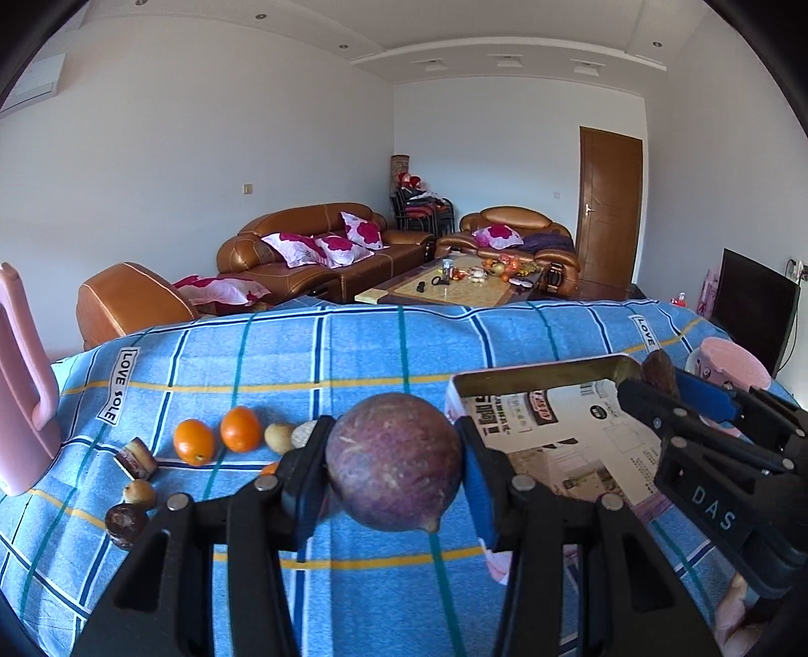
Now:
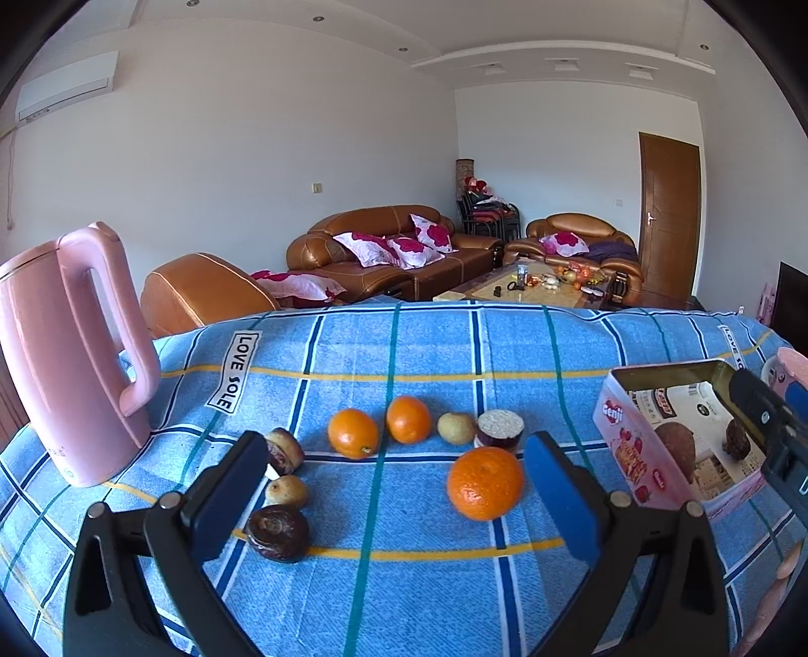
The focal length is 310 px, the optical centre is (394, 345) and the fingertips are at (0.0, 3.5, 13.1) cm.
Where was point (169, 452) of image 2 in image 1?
[70, 460]
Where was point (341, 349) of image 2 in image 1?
[198, 362]
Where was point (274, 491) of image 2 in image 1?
[127, 492]
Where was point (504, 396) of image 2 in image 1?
[341, 405]
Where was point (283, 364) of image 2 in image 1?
[153, 377]
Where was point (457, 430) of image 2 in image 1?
[278, 441]
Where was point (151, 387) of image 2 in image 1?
[52, 404]
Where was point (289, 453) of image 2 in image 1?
[142, 459]
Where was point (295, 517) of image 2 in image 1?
[137, 514]
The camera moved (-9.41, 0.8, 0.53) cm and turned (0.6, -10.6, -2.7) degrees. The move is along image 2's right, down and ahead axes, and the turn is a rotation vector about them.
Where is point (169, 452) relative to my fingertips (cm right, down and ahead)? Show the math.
Same point in image 1: (70, 460)
Lens distortion: too large to triangulate
Depth ≈ 20.6 cm
Right of the camera ≈ -19.6 cm
Down from the camera ≈ 9.3 cm
Offset = (right, down, depth) − fingertips = (-19.6, 9.3, 20.6) − (0.0, 3.5, 13.1) = (-19.6, 5.8, 7.5) cm
If I closed now, would that point be between the fingertips? no
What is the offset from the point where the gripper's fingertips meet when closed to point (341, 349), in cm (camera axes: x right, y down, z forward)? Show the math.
Same point in image 1: (198, 362)
Lens distortion: too large to triangulate
Depth ≈ 28.8 cm
Right of the camera = (x − centre x) × depth ÷ focal length = (341 − 394) × 28.8 ÷ 310 = -4.9 cm
Down from the camera = (y − centre y) × depth ÷ focal length = (349 − 345) × 28.8 ÷ 310 = 0.4 cm
Offset = (right, down, depth) − fingertips = (-4.9, 0.4, 28.8) − (0.0, 3.5, 13.1) = (-4.9, -3.1, 15.7) cm
If I closed now, would that point be between the fingertips? no
